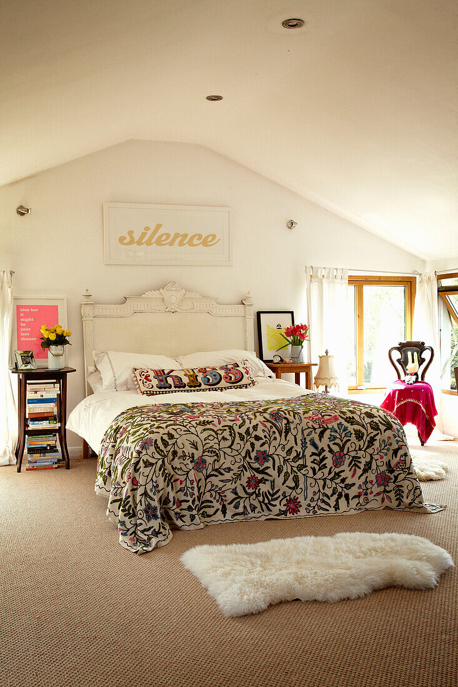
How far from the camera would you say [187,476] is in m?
3.07

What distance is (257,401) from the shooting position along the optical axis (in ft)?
12.3

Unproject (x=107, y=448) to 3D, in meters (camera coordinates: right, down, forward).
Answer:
(-0.73, 0.63, 3.37)

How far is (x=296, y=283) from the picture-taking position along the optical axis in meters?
5.83

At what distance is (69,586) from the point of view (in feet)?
8.00

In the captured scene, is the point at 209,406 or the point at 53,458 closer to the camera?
the point at 209,406

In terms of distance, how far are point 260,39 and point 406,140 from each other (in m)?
1.40

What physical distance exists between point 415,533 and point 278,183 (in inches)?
152

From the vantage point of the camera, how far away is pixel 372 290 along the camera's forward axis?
245 inches

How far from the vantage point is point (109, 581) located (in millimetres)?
2486

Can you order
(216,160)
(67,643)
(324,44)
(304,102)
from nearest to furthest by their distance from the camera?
1. (67,643)
2. (324,44)
3. (304,102)
4. (216,160)

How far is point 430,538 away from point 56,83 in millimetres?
3009

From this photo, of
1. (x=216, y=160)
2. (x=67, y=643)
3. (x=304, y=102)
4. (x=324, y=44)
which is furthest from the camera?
(x=216, y=160)

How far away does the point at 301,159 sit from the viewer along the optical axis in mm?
4949

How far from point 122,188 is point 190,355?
5.60ft

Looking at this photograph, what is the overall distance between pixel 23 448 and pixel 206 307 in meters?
2.10

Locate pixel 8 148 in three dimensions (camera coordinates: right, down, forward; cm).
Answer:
(-147, -131, 372)

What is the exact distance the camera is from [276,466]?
3.21 meters

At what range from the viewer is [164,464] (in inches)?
119

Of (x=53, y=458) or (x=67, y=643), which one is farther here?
(x=53, y=458)

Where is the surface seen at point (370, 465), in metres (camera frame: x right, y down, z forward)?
(0.86, 0.74, 3.36)

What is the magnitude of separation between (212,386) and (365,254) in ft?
8.37

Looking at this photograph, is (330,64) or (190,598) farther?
(330,64)
